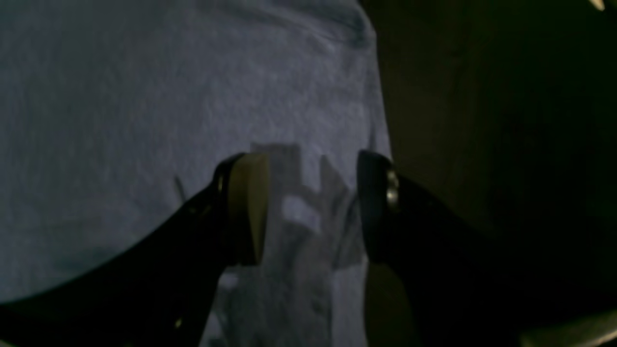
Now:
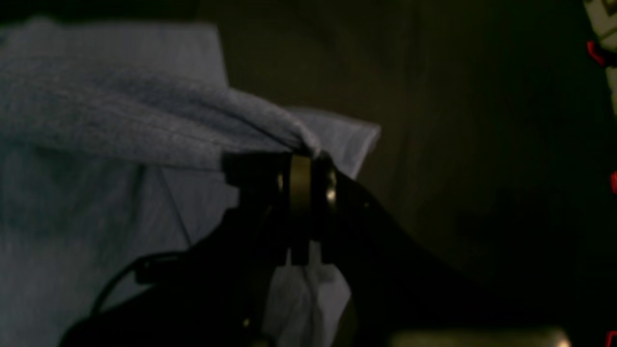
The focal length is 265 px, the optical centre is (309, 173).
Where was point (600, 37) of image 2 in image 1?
out of view
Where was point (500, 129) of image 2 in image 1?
[545, 151]
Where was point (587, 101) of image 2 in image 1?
out of view
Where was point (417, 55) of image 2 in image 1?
[466, 71]
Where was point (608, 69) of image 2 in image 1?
out of view
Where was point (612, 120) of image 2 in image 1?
out of view
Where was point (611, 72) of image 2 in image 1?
out of view
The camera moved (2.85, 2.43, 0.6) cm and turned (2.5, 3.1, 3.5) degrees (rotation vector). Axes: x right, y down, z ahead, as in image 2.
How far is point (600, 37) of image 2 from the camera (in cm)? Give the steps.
Match in image 1: out of view, so can't triangulate
Depth ≈ 43.8 cm
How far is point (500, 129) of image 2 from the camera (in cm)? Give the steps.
Match in image 1: (545, 151)
Lens distortion: small
With the camera's turn undone = (545, 151) rotated by (-2.5, -3.1, -3.5) degrees = (518, 150)
Shift in y = 150 - 129 = 21 px
Pixels from centre = 150 - 173 = -23 px
Depth = (focal length · move down - pixels from centre · move ahead) / shift = (265 · 2.43 - (-23) · 0.6) / 21 = (643.95 - (-13.8)) / 21 = 657.75 / 21 = 31.3 cm
